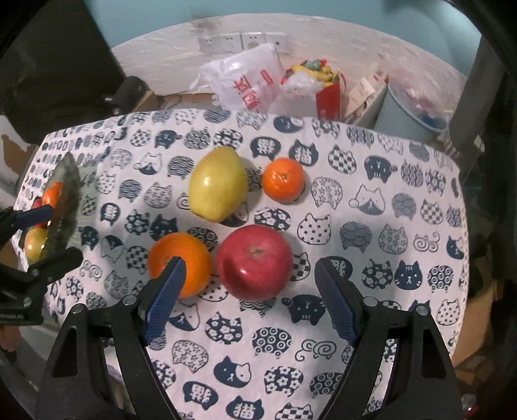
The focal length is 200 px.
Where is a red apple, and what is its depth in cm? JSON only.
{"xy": [254, 263], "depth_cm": 15.3}
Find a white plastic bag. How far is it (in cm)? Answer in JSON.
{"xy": [245, 80], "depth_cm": 55.0}
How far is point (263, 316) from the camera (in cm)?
18.7
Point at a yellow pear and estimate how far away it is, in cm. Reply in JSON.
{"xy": [218, 185], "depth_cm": 18.7}
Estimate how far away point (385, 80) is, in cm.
41.3
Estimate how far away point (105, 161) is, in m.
0.260
